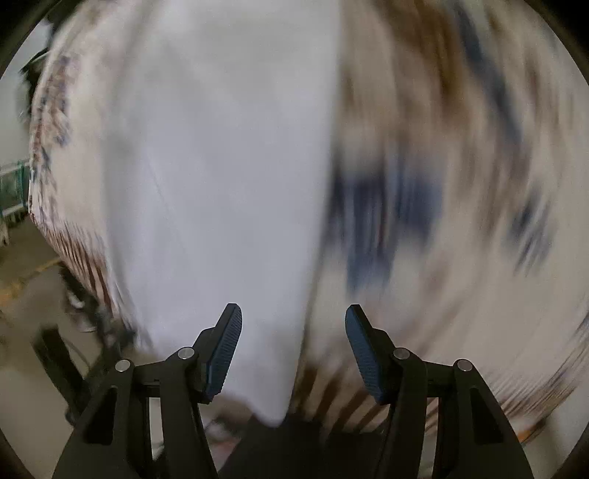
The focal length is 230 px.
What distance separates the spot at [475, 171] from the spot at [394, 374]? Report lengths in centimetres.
Around 13.0 cm.
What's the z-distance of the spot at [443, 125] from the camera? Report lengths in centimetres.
Around 10.1 cm.
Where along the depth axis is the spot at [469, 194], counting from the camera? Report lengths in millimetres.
Around 109 mm.
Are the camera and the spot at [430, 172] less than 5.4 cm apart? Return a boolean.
False
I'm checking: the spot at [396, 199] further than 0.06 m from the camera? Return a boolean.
True
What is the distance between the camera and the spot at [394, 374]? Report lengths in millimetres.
Around 69 mm.
